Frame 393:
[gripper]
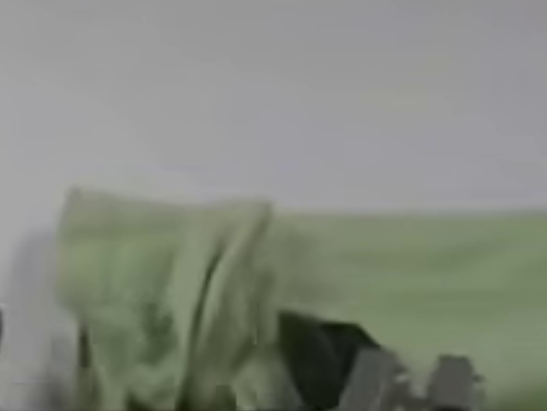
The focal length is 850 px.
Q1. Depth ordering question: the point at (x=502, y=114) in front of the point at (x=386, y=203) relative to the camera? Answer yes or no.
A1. no

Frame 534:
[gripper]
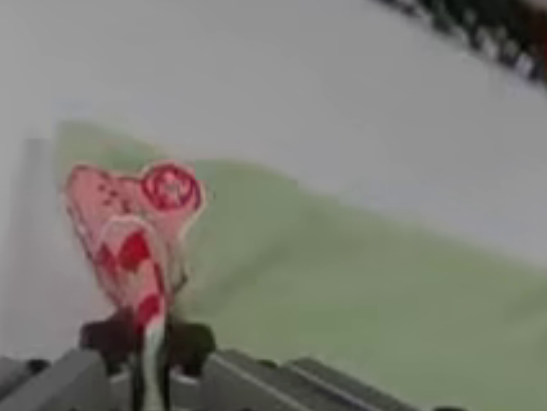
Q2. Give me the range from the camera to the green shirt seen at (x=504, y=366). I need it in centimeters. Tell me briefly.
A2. Close to 38.1 cm.

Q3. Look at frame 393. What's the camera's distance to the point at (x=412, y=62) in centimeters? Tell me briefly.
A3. About 44.1 cm.

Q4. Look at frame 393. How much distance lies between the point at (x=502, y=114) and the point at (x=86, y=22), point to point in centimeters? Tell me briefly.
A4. Best guess: 21.9 cm.

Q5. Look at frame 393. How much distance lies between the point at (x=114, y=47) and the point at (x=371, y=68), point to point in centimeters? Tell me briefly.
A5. About 13.0 cm.

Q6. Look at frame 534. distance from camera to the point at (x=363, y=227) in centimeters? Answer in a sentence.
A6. It's roughly 38.3 cm from the lens.

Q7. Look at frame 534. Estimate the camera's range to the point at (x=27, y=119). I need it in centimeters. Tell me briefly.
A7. 28.9 cm from the camera.

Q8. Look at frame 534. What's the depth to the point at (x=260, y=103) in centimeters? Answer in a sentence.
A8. I'd estimate 40.4 cm.

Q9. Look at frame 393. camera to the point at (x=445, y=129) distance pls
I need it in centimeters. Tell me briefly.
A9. Roughly 38.6 cm.

